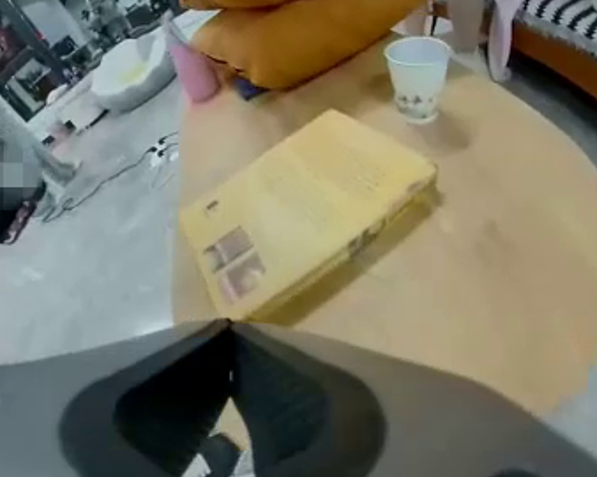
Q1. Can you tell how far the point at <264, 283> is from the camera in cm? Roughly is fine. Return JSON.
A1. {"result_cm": 23}

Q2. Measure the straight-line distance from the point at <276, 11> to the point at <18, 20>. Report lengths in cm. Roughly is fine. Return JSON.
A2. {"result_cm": 376}

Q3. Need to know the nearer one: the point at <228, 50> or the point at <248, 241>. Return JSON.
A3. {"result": "point at <248, 241>"}

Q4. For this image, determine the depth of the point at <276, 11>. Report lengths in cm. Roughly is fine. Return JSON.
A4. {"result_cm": 32}

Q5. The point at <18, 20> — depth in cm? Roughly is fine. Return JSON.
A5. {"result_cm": 133}

